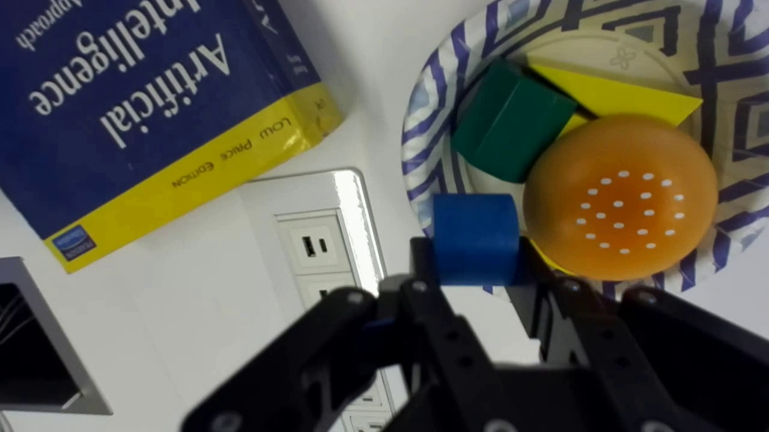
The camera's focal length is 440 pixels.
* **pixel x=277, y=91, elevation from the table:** 41 millimetres.
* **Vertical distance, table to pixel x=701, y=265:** 34 millimetres.
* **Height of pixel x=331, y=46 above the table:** 0 millimetres.
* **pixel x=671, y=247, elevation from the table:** 49 millimetres.
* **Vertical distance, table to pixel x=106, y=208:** 45 millimetres.
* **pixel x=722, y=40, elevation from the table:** 26 millimetres.
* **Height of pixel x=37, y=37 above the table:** 42 millimetres.
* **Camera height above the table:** 216 millimetres.
